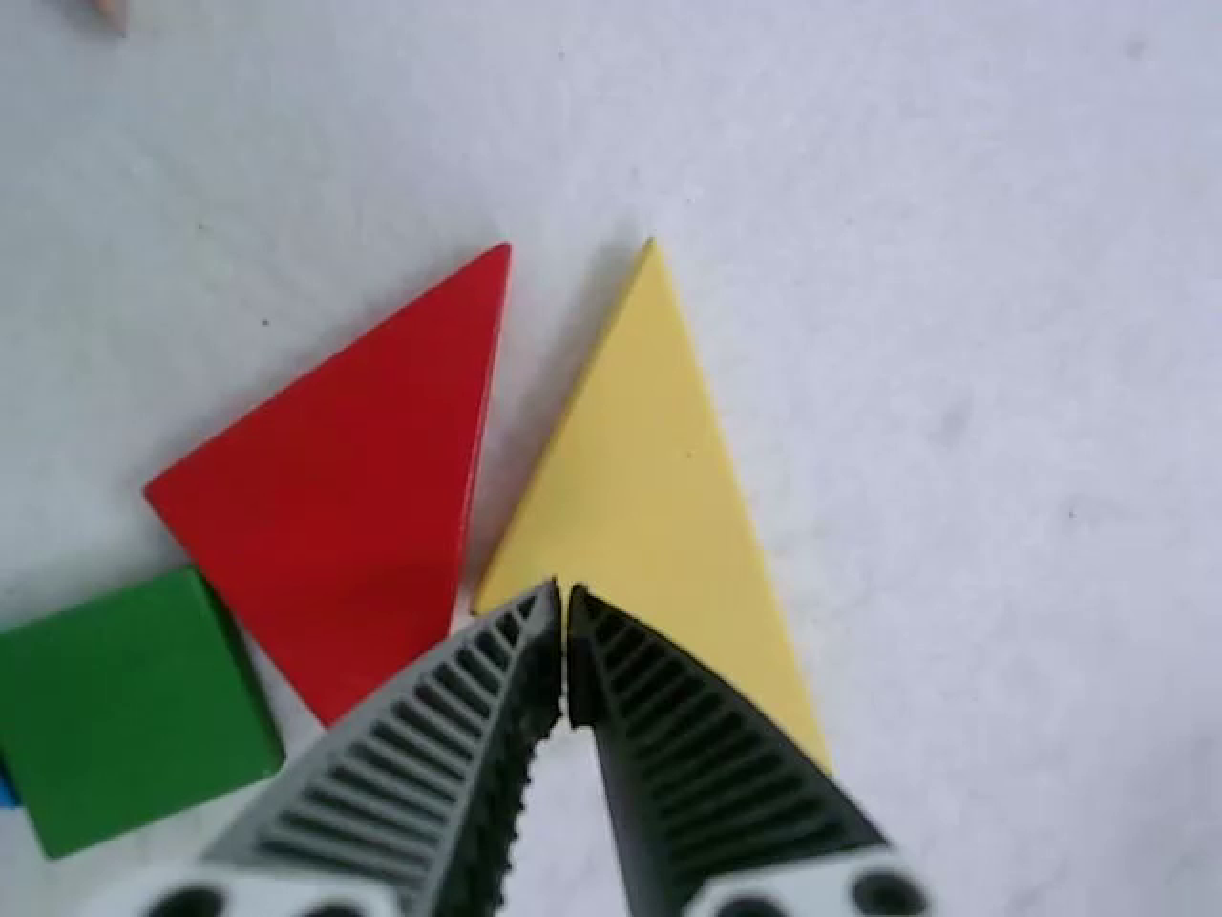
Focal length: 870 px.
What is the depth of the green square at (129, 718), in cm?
12.3
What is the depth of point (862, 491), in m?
0.145
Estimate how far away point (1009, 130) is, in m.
0.144
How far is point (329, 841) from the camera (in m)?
0.083
